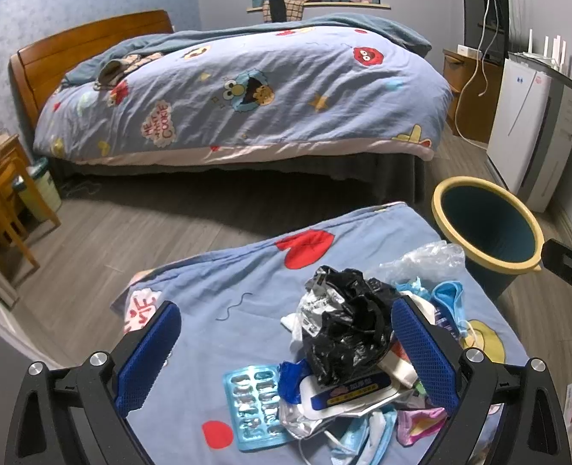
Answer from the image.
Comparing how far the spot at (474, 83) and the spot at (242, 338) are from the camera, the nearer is the spot at (242, 338).
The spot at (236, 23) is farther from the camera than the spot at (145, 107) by 1728 millimeters.
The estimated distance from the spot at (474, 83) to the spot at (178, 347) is 1659 millimeters.
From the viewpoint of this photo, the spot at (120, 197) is 1020 millimeters away.
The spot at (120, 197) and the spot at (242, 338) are 1035 millimeters apart.
